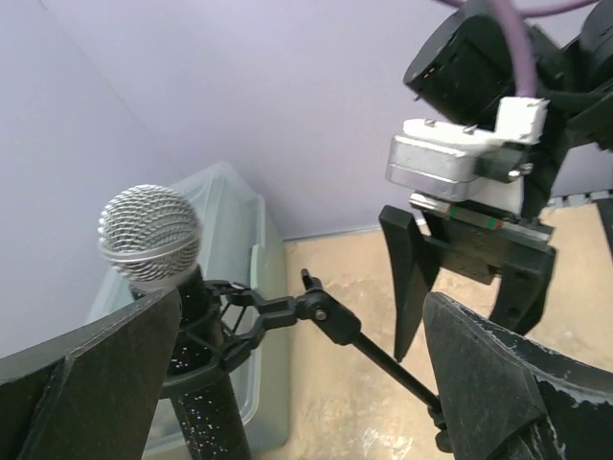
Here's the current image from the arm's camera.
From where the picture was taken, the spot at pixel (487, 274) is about 10.2 inches away.
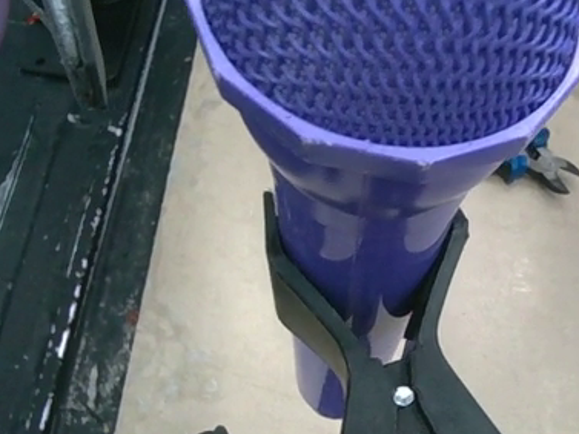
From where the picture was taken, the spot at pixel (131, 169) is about 20.9 inches away.
